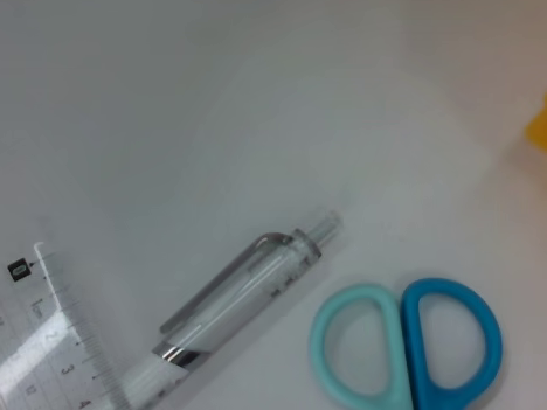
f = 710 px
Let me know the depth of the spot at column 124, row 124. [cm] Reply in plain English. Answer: The spot at column 124, row 124 lies at roughly 22.3 centimetres from the camera.
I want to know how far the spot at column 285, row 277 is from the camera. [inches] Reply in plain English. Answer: The depth of the spot at column 285, row 277 is 8.2 inches.
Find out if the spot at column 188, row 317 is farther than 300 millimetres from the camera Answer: No
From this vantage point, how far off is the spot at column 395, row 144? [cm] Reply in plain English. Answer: The distance between the lens and the spot at column 395, row 144 is 22.1 centimetres.
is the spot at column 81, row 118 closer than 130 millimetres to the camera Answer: No
